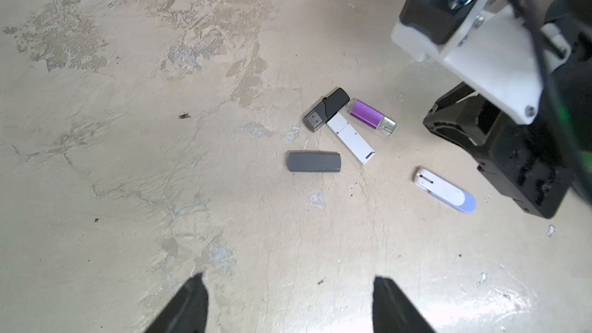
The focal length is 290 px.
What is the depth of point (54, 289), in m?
0.286
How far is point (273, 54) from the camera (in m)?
0.338
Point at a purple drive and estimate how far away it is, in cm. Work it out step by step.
Location: (362, 111)
Edge pixels: (349, 104), (393, 130)
Size in the image = √((393 − 349)² + (130 − 104)²) = 51 px
Actual size ≈ 5.2 cm
Depth = focal length × actual size / size in the image = 290 × 5.2 / 51 = 29.6 cm
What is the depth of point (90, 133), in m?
0.323
